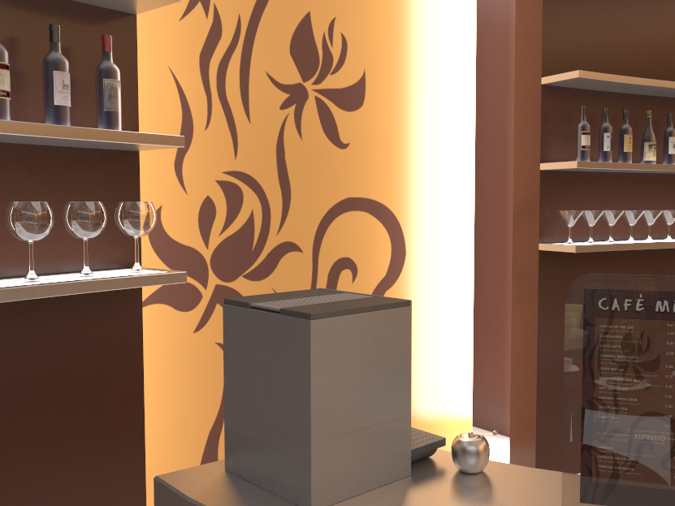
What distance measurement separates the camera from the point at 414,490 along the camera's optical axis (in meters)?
1.31

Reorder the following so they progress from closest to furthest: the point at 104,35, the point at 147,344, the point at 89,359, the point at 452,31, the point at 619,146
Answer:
the point at 104,35 < the point at 89,359 < the point at 147,344 < the point at 619,146 < the point at 452,31

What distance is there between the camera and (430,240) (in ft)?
14.3

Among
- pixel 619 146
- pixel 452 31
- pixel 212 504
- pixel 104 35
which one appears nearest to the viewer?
pixel 212 504

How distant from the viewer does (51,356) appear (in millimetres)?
2213

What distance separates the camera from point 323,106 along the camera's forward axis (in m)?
3.82

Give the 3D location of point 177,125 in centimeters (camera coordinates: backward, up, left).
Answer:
(-332, 59, 73)

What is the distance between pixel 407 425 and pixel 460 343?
10.7 feet

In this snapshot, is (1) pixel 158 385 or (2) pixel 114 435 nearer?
(2) pixel 114 435

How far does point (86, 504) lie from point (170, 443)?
1.07m

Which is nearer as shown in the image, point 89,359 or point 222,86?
point 89,359

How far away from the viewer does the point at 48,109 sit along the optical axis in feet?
6.66

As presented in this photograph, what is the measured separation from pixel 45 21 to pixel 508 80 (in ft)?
11.1

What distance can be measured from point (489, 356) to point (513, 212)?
1494mm

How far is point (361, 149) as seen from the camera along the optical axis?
4.00 metres

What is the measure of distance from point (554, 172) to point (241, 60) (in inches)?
68.0

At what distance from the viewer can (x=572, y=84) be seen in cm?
374

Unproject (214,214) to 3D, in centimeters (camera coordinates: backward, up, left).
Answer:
(-346, 18, 59)

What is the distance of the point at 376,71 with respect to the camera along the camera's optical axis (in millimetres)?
4028

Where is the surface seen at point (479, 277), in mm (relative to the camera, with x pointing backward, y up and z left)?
(-5120, -174, -1015)

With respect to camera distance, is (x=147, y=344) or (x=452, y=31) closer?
(x=147, y=344)

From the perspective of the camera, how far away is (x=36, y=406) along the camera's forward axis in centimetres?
219

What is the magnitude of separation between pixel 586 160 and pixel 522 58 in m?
0.65
